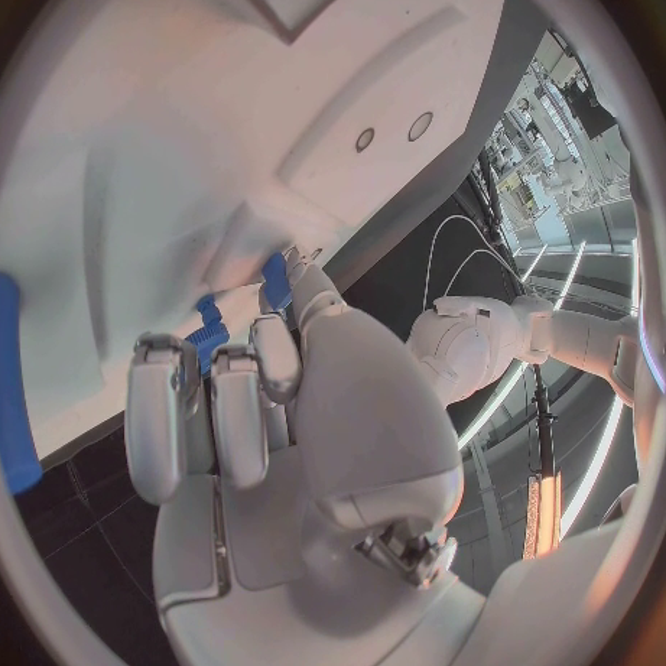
<question>What's the distance to the surface at 369,120 from the camera position (centimeters)? Roughly is fine.</question>
<answer>Looks like 7 centimeters.</answer>
<question>Does the surface at 254,257 or the surface at 311,130 sit farther from the camera?</question>
<answer>The surface at 254,257 is further.</answer>
<question>What's the camera depth reading for the surface at 387,149 (centimeters)? Roughly is fine.</question>
<answer>Depth: 10 centimeters.</answer>
<question>Nearer to camera: the surface at 383,158, or the surface at 155,315?</question>
<answer>The surface at 155,315 is nearer.</answer>
<question>What's the camera's distance to the surface at 393,127 (centimeters)? Roughly is fine.</question>
<answer>It's 9 centimeters away.</answer>
<question>Measure the surface at 369,120 to the surface at 387,149, straight line. In centimeters, please. Roughly is fine.</question>
<answer>approx 4 centimeters</answer>
<question>I need the actual distance from the surface at 155,315 to the surface at 383,158, not the on-screen one. In centimeters, please. Roughly is fine.</question>
<answer>17 centimeters or so.</answer>
